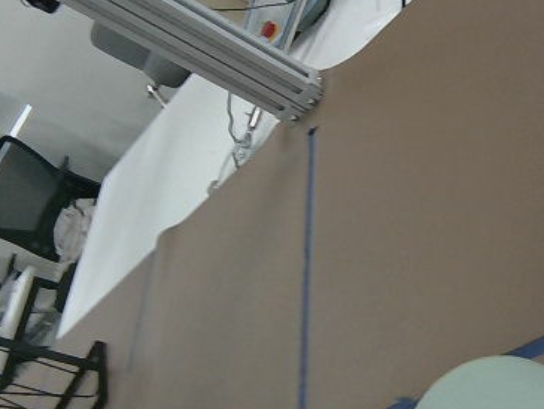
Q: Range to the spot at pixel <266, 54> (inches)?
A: It's 28.5 in away.
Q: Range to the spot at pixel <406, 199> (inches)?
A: It's 21.7 in away.
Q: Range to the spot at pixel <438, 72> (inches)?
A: It's 22.8 in away.
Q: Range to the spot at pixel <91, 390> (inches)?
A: It's 40.6 in away.
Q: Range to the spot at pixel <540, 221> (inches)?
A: It's 16.4 in away.
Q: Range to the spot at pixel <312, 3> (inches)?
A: It's 44.2 in away.
